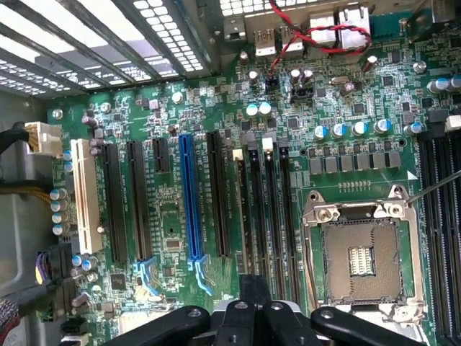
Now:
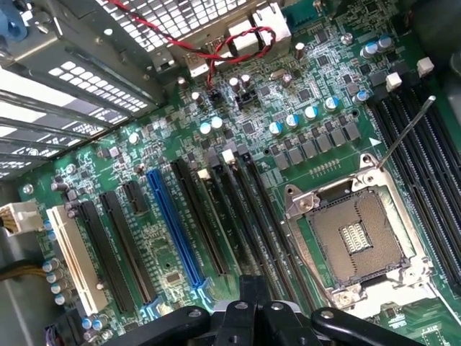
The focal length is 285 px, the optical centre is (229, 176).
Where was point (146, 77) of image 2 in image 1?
[212, 41]
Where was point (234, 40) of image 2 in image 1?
[313, 32]
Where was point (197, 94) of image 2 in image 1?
[254, 73]
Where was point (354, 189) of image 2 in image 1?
[376, 215]
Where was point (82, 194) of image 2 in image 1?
[109, 136]
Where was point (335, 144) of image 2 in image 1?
[373, 166]
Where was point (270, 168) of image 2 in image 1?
[301, 169]
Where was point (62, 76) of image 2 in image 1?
[144, 10]
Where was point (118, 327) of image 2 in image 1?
[105, 273]
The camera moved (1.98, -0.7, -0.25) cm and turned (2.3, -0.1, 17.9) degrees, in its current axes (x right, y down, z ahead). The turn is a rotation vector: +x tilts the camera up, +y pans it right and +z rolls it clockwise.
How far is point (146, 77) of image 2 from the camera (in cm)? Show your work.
Same point in image 1: (212, 41)
Lens distortion: small
Corrected for the turn = (212, 41) rotated by (-2.3, 0.1, -17.9) degrees = (175, 66)
Shift in x = 175 - 146 = 29 px
Pixels from centre = 175 - 229 = -54 px
Depth = (focal length · move right - pixels from centre · move ahead) / shift = (285 · 1.98 - (-54) · (-0.25)) / 29 = (564.3 - 13.5) / 29 = 550.8 / 29 = 19.0 cm
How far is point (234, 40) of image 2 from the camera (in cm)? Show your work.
Same point in image 1: (313, 32)
Lens distortion: small
Corrected for the turn = (313, 32) rotated by (-2.3, 0.1, -17.9) degrees = (266, 28)
Shift in x = 266 - 234 = 32 px
Pixels from centre = 266 - 229 = 37 px
Depth = (focal length · move right - pixels from centre · move ahead) / shift = (285 · 1.98 - 37 · (-0.25)) / 32 = (564.3 - (-9.25)) / 32 = 573.55 / 32 = 17.9 cm
